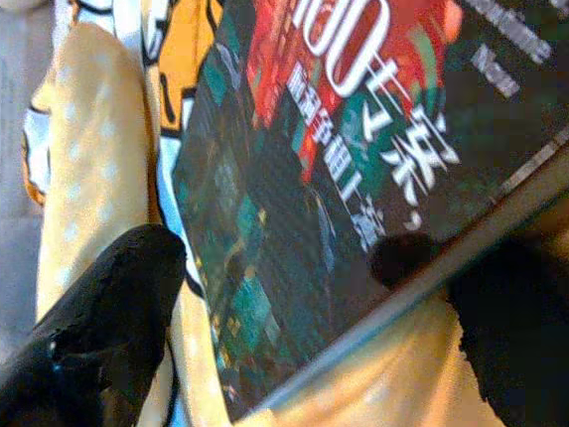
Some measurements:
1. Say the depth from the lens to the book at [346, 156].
9.0cm.
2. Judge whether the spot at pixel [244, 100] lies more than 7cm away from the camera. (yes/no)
Yes.
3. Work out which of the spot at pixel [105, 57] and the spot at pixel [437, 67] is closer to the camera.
The spot at pixel [437, 67].
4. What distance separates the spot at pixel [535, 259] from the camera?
7.2cm.
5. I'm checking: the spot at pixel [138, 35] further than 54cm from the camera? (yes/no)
No.
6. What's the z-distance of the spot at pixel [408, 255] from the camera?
7.5cm.
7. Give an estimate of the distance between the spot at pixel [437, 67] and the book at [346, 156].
2.7cm.
